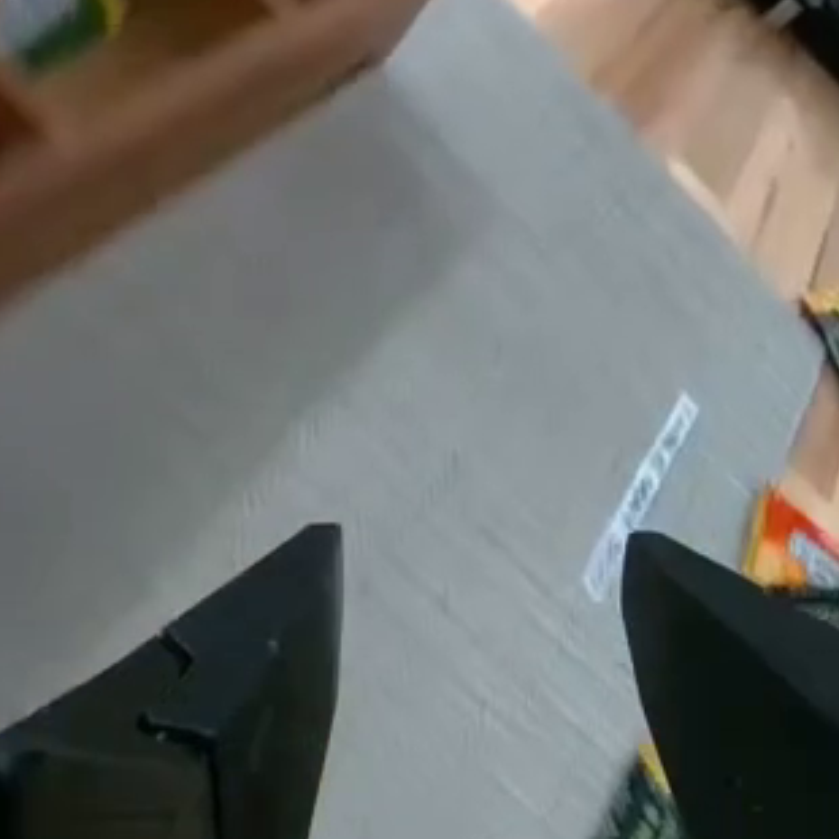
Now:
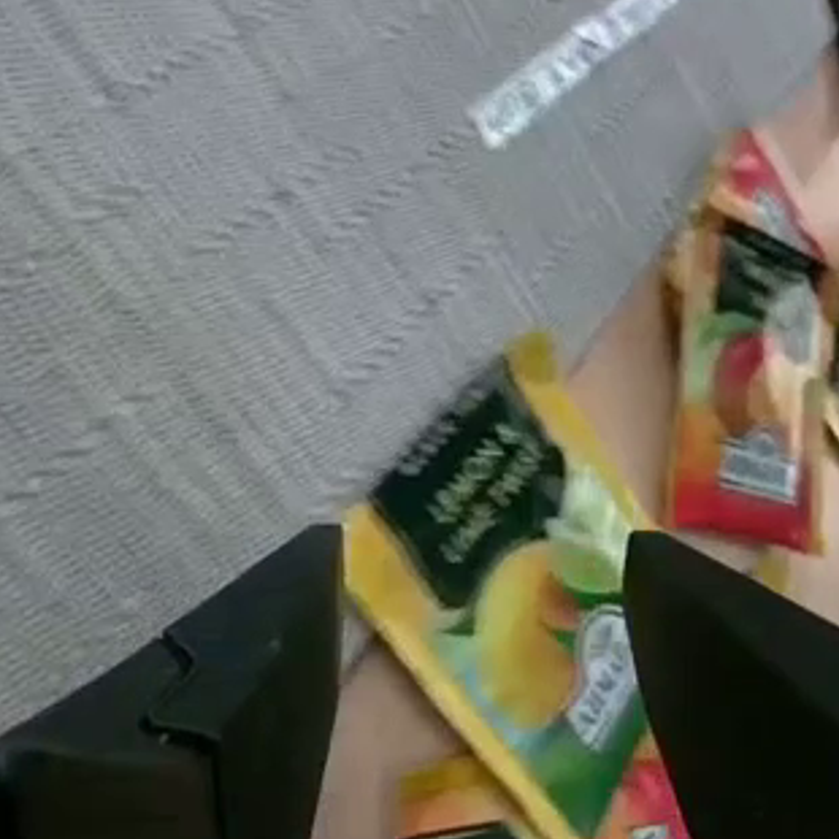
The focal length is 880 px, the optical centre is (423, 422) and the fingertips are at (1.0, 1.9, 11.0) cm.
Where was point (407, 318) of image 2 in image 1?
[573, 754]
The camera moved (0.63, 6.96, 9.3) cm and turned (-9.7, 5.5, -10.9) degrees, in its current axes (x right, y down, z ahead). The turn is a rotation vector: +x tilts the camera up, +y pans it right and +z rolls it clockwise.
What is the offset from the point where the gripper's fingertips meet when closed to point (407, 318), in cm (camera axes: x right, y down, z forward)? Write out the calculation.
Match in image 1: (573, 754)
Lens distortion: small
With the camera's turn undone = (573, 754) rotated by (9.7, -5.5, 10.9) degrees = (435, 604)
Shift in y = 604 - 318 = 286 px
Pixels from centre = 604 - 422 = 182 px
Depth = (focal length * move down - pixels from centre * move ahead) / shift = (880 * 6.96 - 182 * 9.3) / 286 = (6124.8 - 1692.6) / 286 = 4432.2 / 286 = 15.5 cm
Right of the camera = (x - centre x) * depth / focal length = (407 - 423) * 15.5 / 880 = -0.3 cm
Down from the camera = (y - centre y) * depth / focal length = (318 - 422) * 15.5 / 880 = -1.8 cm
Offset = (right, down, depth) - fingertips = (-0.3, -1.8, 15.5) - (1.0, 1.9, 11.0) = (-1.3, -3.7, 4.5) cm
Is that point where the fingertips would close? no
